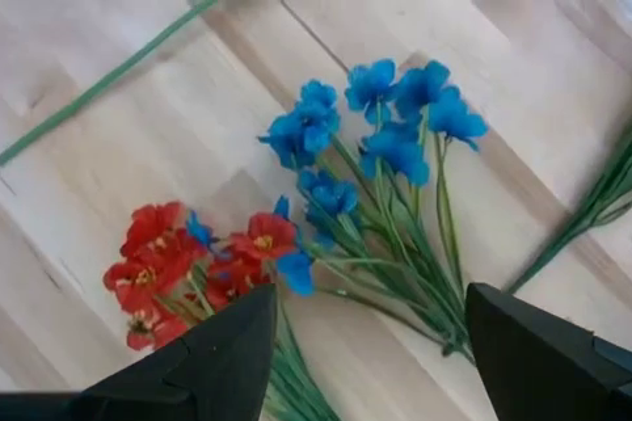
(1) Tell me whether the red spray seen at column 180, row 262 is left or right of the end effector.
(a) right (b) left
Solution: b
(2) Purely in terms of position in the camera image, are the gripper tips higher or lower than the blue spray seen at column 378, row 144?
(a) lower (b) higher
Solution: a
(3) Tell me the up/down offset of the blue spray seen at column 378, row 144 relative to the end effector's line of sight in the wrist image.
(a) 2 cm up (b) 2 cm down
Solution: a
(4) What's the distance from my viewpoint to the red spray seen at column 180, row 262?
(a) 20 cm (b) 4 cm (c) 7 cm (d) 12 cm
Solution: a
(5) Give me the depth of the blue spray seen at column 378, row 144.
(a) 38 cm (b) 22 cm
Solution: b
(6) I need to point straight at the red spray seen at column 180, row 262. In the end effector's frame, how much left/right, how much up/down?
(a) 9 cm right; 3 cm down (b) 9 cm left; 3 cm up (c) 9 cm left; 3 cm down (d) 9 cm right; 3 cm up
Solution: c
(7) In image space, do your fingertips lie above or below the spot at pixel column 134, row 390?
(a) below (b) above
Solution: b
